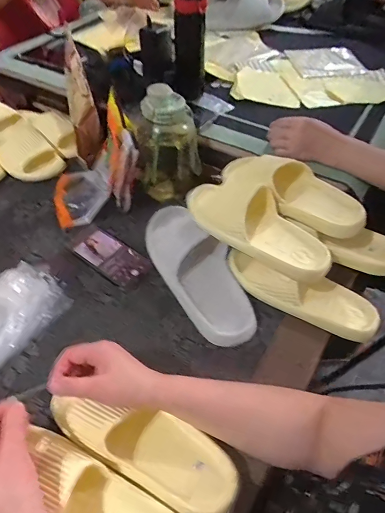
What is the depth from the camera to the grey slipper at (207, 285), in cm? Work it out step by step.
Edges: (158, 209), (247, 341)
Real size parallel to the image plane ~ 26.1 cm
Size in the image = sqrt((247 - 158)**2 + (341 - 209)**2) = 159 px
Focal length ~ 390 px
Distance from the camera = focal length * real size / size in the image = 390 * 26.1 / 159 = 64.0 cm
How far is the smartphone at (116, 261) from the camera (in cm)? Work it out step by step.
Edges: (77, 235), (141, 278)
Real size parallel to the image plane ~ 13.7 cm
Size in the image = sqrt((141 - 77)**2 + (278 - 235)**2) = 77 px
Distance from the camera = focal length * real size / size in the image = 390 * 13.7 / 77 = 69.4 cm
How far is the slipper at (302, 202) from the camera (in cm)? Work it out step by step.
Edges: (234, 160), (361, 230)
Real size parallel to the image plane ~ 24.3 cm
Size in the image = sqrt((361 - 234)**2 + (230 - 160)**2) = 145 px
Distance from the camera = focal length * real size / size in the image = 390 * 24.3 / 145 = 65.4 cm
